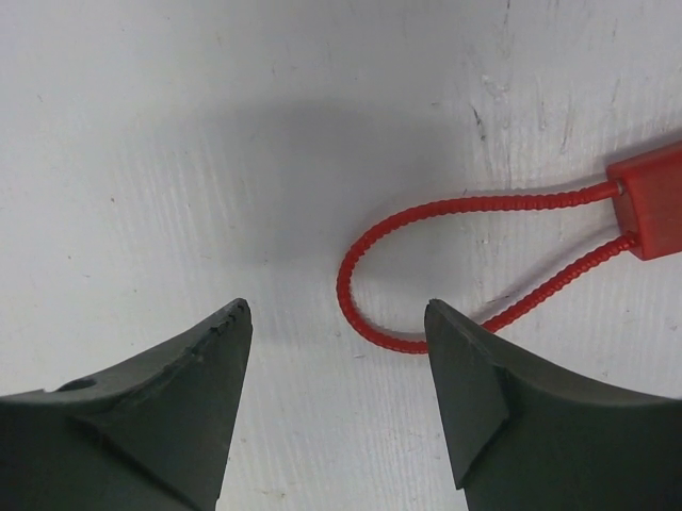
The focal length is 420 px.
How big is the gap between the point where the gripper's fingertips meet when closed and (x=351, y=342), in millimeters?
40

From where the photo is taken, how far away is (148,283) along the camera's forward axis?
0.19m

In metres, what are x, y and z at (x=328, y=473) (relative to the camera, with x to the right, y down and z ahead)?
(-0.007, 0.111, 0.213)

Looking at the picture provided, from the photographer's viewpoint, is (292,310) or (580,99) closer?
(580,99)

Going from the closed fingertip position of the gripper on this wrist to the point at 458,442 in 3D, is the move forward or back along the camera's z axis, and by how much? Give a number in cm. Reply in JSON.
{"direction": "back", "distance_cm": 4.1}

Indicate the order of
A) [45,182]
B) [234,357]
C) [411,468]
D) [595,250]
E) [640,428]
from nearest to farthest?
[640,428] → [234,357] → [595,250] → [45,182] → [411,468]

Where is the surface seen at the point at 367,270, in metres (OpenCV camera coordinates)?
(0.010, 0.005, 0.171)

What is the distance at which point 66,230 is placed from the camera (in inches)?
7.24

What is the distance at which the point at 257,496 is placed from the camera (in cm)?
22.6

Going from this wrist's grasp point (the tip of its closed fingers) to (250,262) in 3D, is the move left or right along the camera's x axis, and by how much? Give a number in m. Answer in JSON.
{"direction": "left", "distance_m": 0.038}

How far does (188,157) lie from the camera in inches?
6.47

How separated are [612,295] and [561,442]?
0.413 ft

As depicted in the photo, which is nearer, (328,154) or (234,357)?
(234,357)

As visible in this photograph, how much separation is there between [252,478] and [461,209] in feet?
0.59

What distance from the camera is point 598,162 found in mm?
144

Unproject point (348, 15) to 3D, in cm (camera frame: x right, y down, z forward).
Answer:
(0.2, -8.2, 13.9)

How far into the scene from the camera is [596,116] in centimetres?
13.9

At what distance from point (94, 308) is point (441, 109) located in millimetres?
179

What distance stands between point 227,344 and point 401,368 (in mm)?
93

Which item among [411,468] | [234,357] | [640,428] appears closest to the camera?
[640,428]

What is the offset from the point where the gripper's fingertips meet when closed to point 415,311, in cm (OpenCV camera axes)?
(3.2, 0.5, 2.5)

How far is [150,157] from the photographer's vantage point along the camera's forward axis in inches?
6.55

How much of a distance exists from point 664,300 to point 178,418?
17.5cm

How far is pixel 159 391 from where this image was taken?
7.4 cm

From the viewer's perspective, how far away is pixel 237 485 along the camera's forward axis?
0.23 meters

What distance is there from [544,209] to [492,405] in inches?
3.58

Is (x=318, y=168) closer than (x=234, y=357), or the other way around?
(x=234, y=357)
